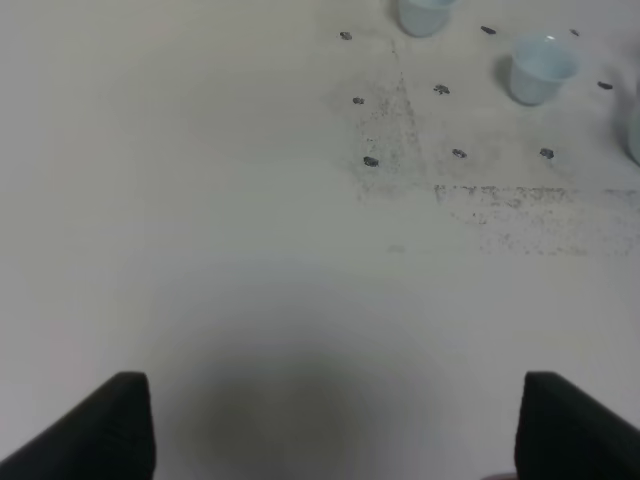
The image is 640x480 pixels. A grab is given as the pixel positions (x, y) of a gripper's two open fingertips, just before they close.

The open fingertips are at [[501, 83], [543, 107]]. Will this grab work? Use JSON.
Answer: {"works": false, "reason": "too_narrow"}

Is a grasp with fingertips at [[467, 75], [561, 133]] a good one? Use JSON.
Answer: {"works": false, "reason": "slips"}

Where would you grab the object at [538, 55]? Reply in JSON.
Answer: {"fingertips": [[490, 62], [577, 102]]}

